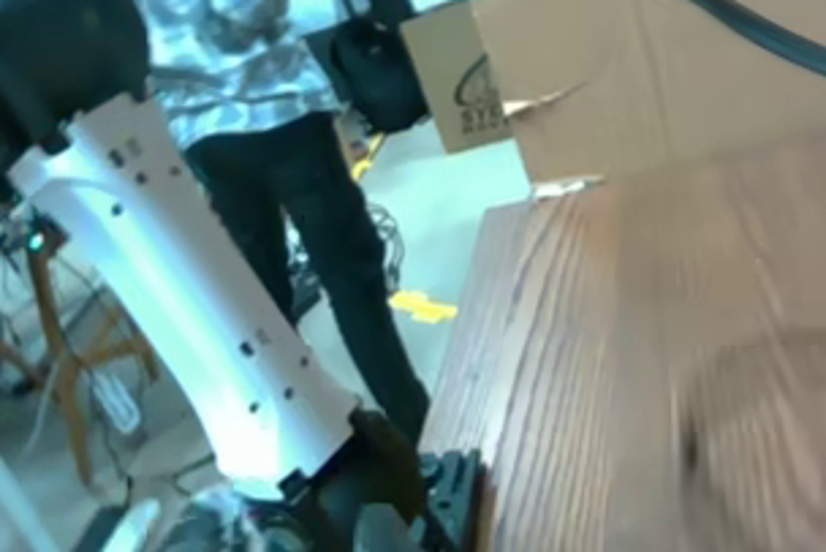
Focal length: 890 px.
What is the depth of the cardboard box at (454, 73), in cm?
342.2
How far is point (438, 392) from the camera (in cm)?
71.6
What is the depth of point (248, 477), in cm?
41.7
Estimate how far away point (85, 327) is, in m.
2.357
